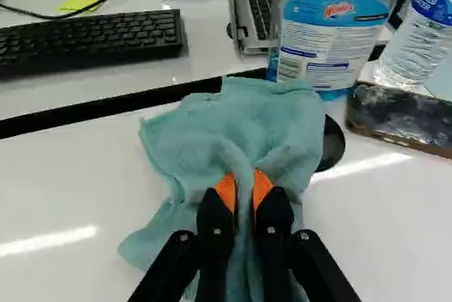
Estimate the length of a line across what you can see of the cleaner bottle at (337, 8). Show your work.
Real size ≈ 10.4 cm
Edges: (273, 5), (389, 11)
Size in the image = √((389 - 273)² + (11 - 5)²) = 116 px
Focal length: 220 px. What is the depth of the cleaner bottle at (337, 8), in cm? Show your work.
Depth = focal length · real size / size in the image = 220 · 10.4 / 116 = 19.7 cm
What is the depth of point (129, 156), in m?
0.237
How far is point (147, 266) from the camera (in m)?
0.166
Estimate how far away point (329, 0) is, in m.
0.180
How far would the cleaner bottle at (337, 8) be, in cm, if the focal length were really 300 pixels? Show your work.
Depth = focal length · real size / size in the image = 300 · 10.4 / 116 = 26.9 cm
